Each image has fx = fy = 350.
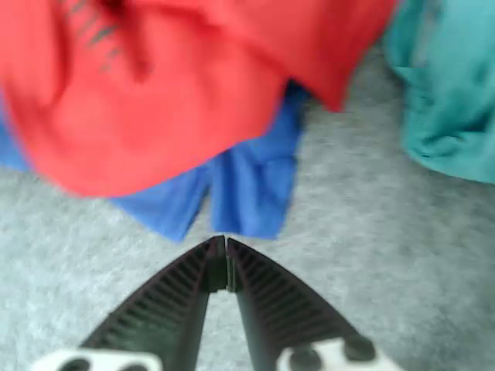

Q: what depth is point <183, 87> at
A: The camera is 14.6 cm from point <183, 87>.
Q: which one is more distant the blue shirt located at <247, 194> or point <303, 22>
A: Looks like the blue shirt located at <247, 194>.
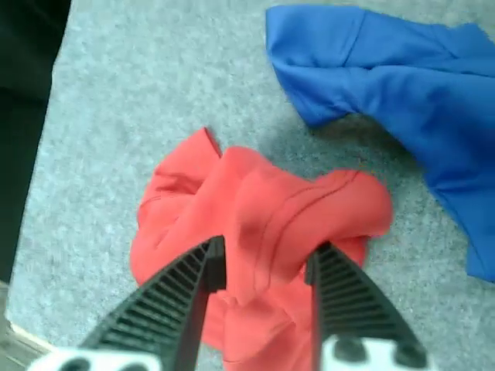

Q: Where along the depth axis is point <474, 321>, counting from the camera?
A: Maybe 24.9 cm.
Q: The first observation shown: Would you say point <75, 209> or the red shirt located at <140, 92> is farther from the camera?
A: Point <75, 209> is further.
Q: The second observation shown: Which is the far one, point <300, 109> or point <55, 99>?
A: Point <55, 99> is the farther one.
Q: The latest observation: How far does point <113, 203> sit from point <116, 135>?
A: Straight line: 6.8 cm.
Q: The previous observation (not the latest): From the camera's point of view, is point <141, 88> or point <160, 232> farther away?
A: It would be point <160, 232>.
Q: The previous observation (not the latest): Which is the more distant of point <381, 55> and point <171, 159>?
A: That would be point <381, 55>.
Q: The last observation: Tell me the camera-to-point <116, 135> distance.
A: 34.8 cm.
